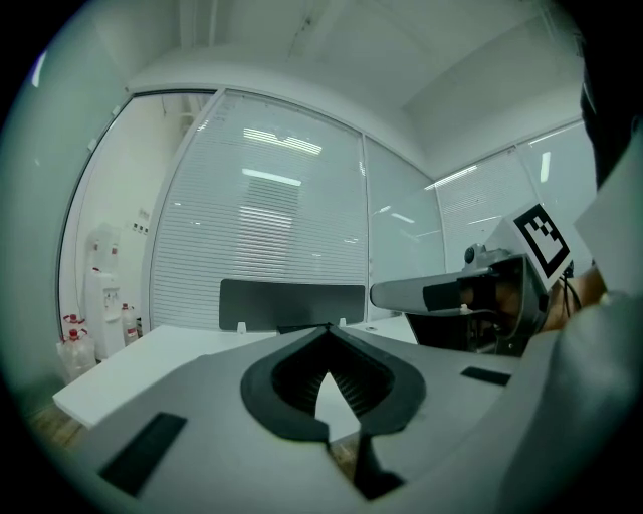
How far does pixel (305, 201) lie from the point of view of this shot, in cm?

86.6 centimetres

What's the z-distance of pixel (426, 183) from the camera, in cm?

160.7 centimetres

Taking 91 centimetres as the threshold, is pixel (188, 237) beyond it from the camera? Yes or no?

no

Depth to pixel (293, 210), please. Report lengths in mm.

827 millimetres

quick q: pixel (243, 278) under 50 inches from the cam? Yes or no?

yes

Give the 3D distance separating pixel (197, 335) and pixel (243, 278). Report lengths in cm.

33.2 centimetres

